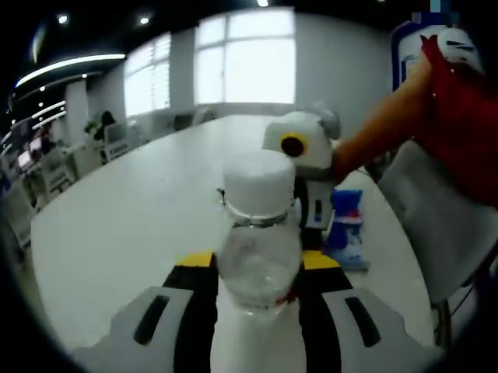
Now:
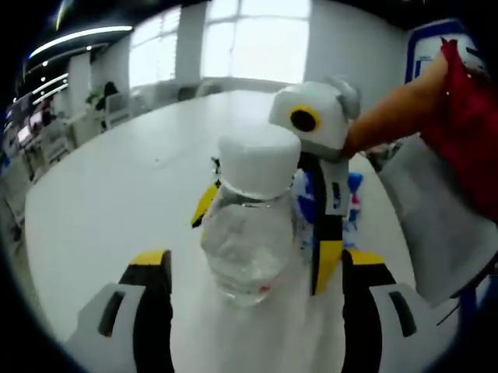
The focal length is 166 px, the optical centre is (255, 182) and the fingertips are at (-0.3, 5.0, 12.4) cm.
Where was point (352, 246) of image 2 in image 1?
[357, 258]
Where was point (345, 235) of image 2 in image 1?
[350, 248]
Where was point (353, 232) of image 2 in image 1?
[358, 245]
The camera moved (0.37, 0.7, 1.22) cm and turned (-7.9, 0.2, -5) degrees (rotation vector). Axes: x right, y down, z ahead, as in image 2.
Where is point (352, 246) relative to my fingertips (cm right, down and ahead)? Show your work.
In image 1: (357, 258)
Lens distortion: too large to triangulate
Depth: about 20.3 cm
Right of the camera: about 14.4 cm
Down from the camera: about 9.7 cm
Offset = (right, down, depth) - fingertips = (14.4, 9.7, 20.3) - (-0.3, 5.0, 12.4) = (14.7, 4.7, 7.9) cm
Between the fingers? no
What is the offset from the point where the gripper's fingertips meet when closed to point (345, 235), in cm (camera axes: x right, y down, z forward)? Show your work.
In image 1: (350, 248)
Lens distortion: too large to triangulate
Depth: about 22.6 cm
Right of the camera: about 14.2 cm
Down from the camera: about 8.4 cm
Offset = (right, down, depth) - fingertips = (14.2, 8.4, 22.6) - (-0.3, 5.0, 12.4) = (14.5, 3.4, 10.2) cm
Between the fingers? no
